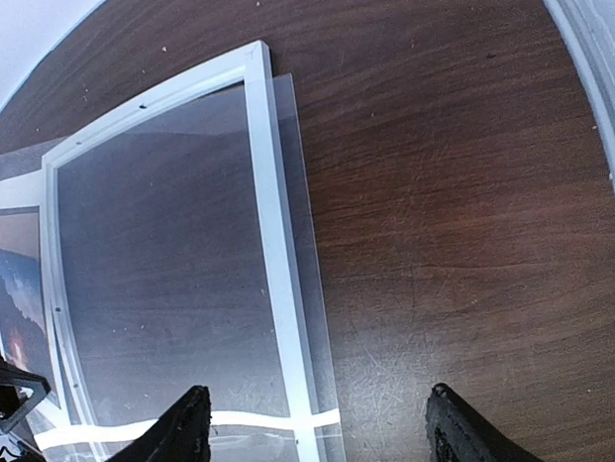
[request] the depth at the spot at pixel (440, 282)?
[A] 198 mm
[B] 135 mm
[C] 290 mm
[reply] A
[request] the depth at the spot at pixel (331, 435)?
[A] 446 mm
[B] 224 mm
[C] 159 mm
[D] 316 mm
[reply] B
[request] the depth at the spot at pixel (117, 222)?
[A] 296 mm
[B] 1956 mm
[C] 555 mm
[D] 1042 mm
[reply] A
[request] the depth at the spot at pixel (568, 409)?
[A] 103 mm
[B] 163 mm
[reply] B
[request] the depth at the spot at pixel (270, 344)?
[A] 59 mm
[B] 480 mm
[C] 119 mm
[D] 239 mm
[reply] D
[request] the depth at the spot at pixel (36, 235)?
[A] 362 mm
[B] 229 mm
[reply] A
